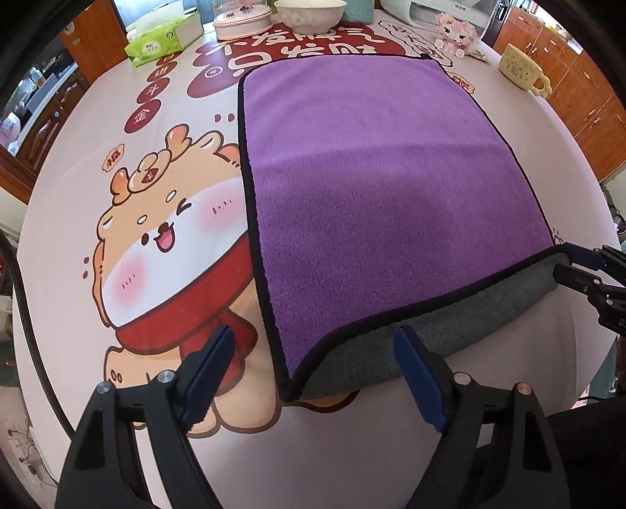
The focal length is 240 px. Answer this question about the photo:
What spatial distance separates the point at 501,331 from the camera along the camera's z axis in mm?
139

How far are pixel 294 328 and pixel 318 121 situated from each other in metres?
0.166

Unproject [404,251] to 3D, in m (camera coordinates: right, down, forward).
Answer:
(0.061, -0.009, 0.151)

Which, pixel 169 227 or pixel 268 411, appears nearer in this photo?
pixel 268 411

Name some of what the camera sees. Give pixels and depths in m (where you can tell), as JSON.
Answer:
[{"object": "tissue box", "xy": [164, 40]}, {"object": "purple towel", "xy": [375, 188], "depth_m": 0.163}]

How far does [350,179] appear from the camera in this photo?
0.164 m

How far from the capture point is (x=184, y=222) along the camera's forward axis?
0.524ft

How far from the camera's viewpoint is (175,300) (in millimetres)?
145

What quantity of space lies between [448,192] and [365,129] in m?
0.087

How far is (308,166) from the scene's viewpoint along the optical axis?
0.167 metres

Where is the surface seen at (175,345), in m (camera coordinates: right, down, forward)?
(-0.092, 0.054, 0.137)

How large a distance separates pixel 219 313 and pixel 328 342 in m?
0.073

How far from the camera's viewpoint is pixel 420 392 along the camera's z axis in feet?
0.260

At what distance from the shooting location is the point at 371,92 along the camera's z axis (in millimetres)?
194

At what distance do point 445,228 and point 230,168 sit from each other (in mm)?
170

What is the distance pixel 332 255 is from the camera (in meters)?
0.149

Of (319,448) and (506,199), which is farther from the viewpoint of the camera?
(506,199)

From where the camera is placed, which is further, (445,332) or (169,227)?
(169,227)
